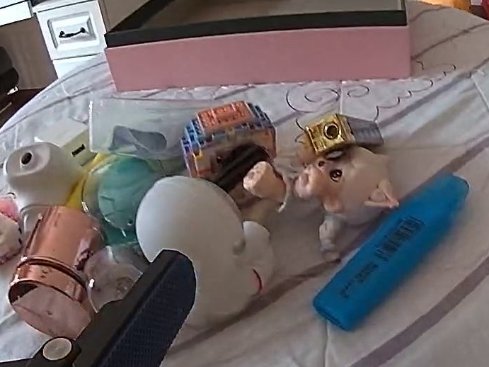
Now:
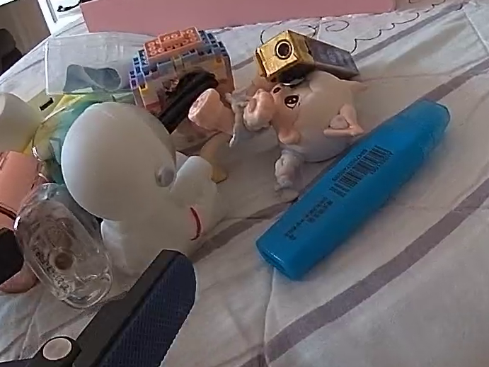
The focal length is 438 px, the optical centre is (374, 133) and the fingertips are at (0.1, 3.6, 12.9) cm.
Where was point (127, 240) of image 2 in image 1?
[197, 298]
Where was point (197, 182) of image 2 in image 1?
[257, 246]
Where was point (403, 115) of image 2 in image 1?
[428, 186]
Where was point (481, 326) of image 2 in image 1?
out of view
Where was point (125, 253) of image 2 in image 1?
[193, 308]
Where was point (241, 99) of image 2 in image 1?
[290, 171]
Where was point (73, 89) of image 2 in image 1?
[117, 148]
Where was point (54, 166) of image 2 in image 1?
[106, 224]
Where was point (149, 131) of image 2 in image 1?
[225, 205]
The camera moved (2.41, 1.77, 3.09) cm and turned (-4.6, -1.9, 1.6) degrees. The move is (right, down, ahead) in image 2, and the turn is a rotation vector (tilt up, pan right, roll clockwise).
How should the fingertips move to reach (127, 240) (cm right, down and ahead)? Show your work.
In image 1: (197, 298)
Lens distortion: too large to triangulate
Depth ~ 13.8 cm
Right of the camera ~ -9.0 cm
Down from the camera ~ 3.9 cm
Offset = (right, down, depth) - fingertips = (-9.0, 3.9, 13.8) - (0.1, 3.6, 12.9) = (-9.1, 0.3, 0.9) cm
Between the fingers? no
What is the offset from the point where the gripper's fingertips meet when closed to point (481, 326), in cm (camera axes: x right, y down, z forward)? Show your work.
In image 1: out of view, so can't triangulate
Depth ~ 12.7 cm
Right of the camera ~ 3.4 cm
Down from the camera ~ 6.2 cm
Offset = (right, down, depth) - fingertips = (3.4, 6.2, 12.7) - (0.1, 3.6, 12.9) = (3.3, 2.6, -0.2) cm
Between the fingers? no
